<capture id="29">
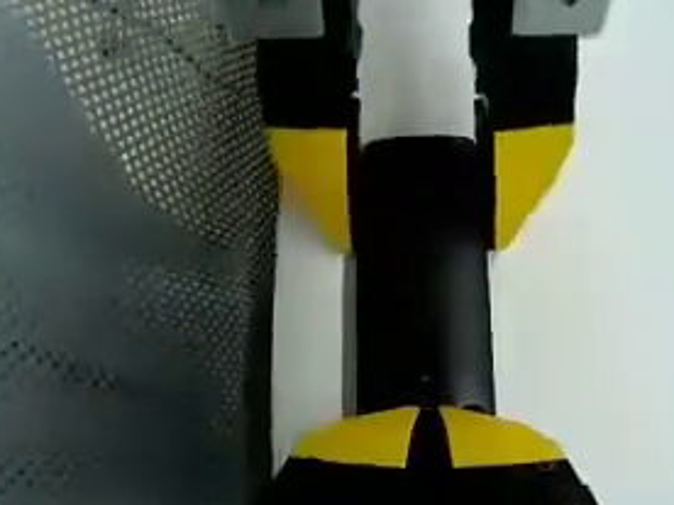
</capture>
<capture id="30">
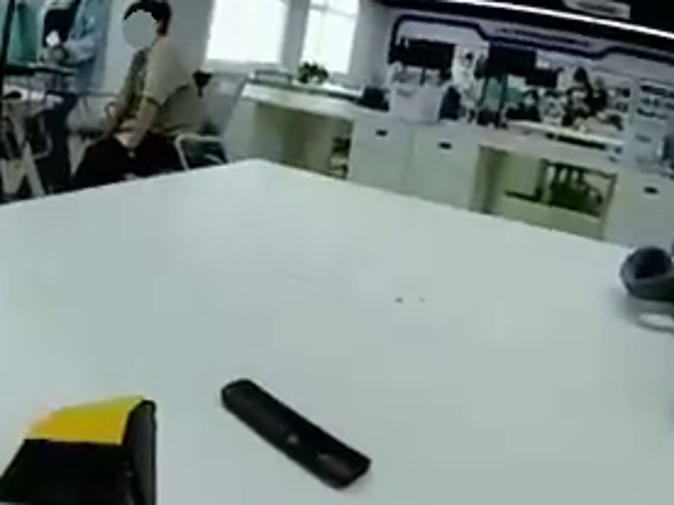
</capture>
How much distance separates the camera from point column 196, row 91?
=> approximately 254.2 cm
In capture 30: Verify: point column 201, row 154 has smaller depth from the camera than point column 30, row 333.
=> nope
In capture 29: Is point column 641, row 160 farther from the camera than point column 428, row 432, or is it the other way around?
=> point column 641, row 160
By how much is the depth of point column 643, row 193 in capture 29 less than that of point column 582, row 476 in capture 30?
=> 23.1 cm
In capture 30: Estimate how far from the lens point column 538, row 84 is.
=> approximately 440.5 cm
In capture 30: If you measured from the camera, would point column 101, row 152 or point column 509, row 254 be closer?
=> point column 509, row 254
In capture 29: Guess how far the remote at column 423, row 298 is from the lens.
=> approximately 14.5 cm
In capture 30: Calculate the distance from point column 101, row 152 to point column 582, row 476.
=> approximately 256.1 cm
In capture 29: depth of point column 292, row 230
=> approximately 16.8 cm
